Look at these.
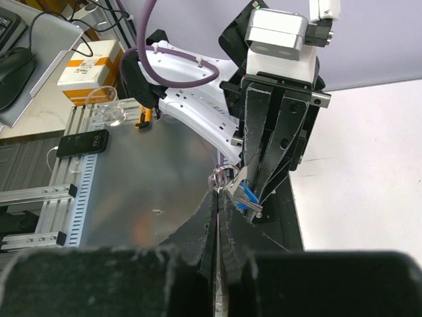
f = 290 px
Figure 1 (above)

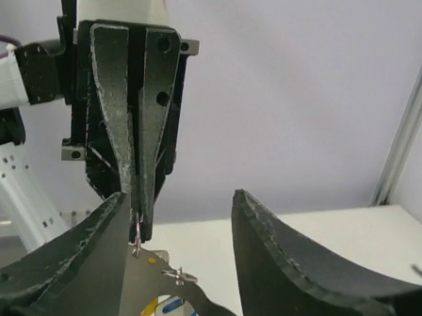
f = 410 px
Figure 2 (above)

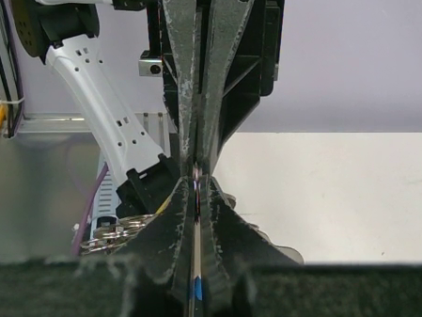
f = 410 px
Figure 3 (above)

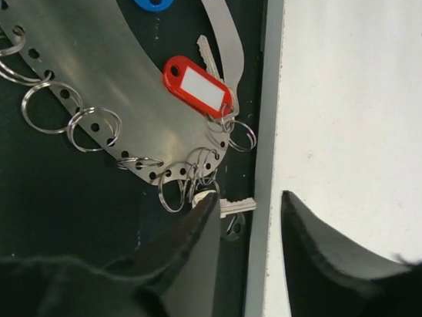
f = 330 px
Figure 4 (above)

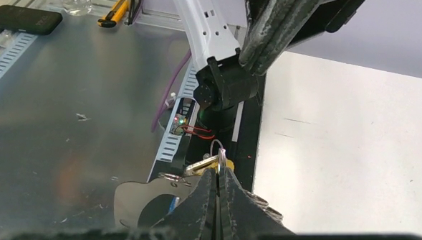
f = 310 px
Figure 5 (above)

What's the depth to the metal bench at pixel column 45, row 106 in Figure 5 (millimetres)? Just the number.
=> 567
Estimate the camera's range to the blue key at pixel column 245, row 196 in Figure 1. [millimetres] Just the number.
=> 259
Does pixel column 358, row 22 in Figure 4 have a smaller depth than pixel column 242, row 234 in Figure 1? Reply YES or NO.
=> NO
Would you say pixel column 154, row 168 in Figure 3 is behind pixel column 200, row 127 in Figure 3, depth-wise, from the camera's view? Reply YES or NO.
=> YES
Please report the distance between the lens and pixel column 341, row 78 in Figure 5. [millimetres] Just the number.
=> 675
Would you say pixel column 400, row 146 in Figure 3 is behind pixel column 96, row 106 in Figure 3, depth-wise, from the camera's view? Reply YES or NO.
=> YES
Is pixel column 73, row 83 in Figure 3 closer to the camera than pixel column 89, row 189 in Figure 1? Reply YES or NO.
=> YES
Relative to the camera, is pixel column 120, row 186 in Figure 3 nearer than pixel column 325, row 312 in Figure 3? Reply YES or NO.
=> NO
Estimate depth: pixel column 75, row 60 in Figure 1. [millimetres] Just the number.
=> 1303
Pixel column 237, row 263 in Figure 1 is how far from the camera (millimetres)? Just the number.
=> 39
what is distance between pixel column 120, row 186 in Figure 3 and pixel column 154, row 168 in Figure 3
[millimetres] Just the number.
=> 48
